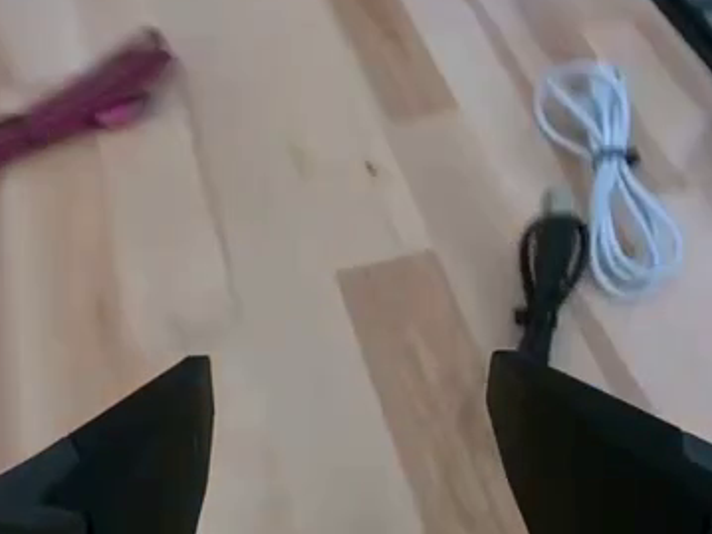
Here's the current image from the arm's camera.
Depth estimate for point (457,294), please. 274 millimeters.
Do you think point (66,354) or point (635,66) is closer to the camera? Point (66,354).
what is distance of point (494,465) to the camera 240 millimeters.
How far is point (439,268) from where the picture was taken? 279 millimeters.
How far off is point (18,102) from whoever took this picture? 302 millimeters.
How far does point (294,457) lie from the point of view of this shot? 233 millimeters.
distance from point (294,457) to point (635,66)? 273 millimeters.
